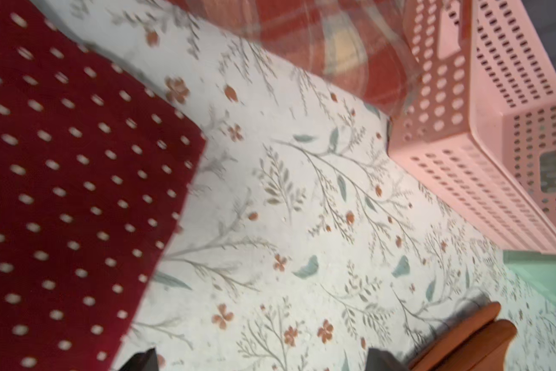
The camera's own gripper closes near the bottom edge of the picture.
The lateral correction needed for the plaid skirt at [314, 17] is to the right.
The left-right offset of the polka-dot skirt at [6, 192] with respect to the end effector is 10.5 cm left.
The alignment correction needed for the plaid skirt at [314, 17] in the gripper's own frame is 4.1 cm right and 10.8 cm up.
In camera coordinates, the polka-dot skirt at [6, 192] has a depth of 11.9 cm.
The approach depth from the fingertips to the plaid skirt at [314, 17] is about 18.0 cm.
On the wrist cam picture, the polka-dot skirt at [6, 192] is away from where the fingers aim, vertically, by 3.8 cm up.
